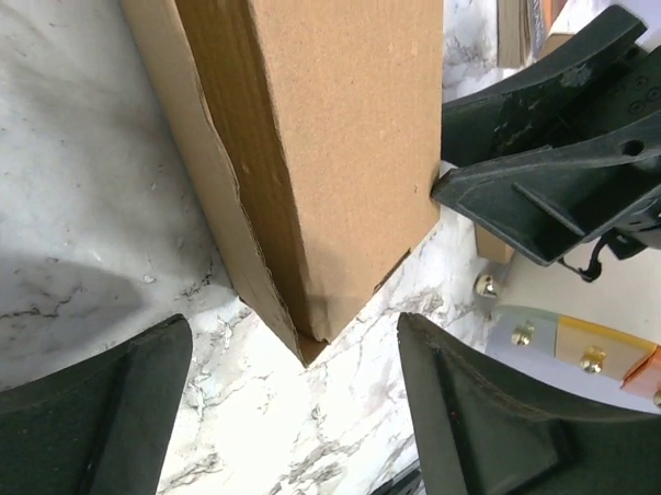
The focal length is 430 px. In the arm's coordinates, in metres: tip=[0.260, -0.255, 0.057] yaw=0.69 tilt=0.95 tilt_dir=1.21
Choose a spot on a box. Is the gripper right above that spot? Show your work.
Box: at (301, 106)
Spot straight below the gripper: (293, 321)
Offset right in the image ≈ -0.006 m
Offset up in the image ≈ 0.071 m
Image right, in the arm's axes = (cos(yaw), sin(yaw)) = (cos(0.69), sin(0.69)) = (0.771, 0.637)
Image up, in the arm's axes = (-sin(yaw), cos(yaw)) = (-0.637, 0.771)
Move = offset right · image right + offset up · image up = -0.006 · (0.771, 0.637) + 0.071 · (-0.637, 0.771) = (-0.050, 0.051) m
Goal = tip + move = (0.260, -0.255) + (-0.050, 0.051) = (0.210, -0.204) m
Length of the move = √((-0.050)² + 0.051²) = 0.071 m
Lined up (within 0.02 m)? 0.071 ≥ 0.02, so no
